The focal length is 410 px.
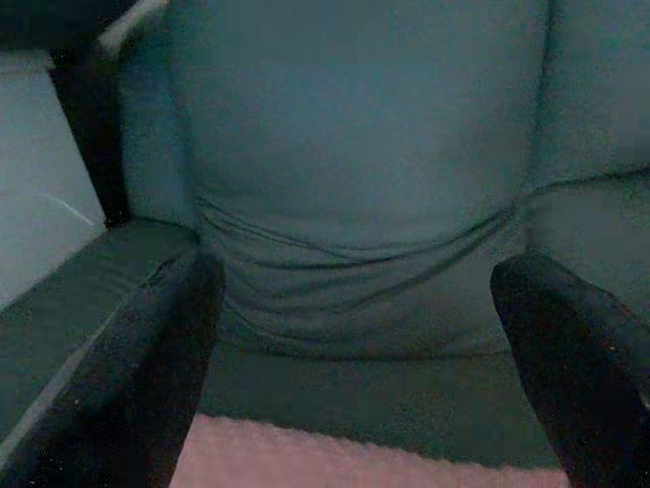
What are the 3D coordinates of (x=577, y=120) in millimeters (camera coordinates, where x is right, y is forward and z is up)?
(303, 491, 143)

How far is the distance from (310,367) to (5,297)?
39.6 cm

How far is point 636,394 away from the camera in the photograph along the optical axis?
57 mm

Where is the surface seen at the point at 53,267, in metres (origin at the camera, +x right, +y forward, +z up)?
(-0.390, 0.580, -0.041)

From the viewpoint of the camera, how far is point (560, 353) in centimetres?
7.4

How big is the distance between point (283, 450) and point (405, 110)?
0.392 m

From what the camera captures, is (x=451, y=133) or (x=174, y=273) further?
(x=451, y=133)

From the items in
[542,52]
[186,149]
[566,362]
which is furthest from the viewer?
[186,149]

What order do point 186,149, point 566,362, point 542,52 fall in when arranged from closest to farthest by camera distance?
point 566,362
point 542,52
point 186,149

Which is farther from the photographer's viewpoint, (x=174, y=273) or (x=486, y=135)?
(x=486, y=135)

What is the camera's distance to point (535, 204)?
53.0 cm

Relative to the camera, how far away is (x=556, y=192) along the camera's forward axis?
517mm

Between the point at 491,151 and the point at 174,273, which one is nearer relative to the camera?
the point at 174,273

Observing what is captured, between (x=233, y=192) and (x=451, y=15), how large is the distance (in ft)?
1.170

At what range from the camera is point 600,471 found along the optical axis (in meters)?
0.064

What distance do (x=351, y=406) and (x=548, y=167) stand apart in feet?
1.274

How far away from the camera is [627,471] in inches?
2.33

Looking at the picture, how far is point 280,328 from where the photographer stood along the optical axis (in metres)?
0.576

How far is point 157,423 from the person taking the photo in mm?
63

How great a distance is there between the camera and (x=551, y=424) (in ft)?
0.257

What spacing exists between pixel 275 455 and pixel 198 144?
0.426 meters

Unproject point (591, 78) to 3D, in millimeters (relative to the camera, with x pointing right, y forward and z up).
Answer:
(308, 473, 186)

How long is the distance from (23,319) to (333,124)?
17.33 inches
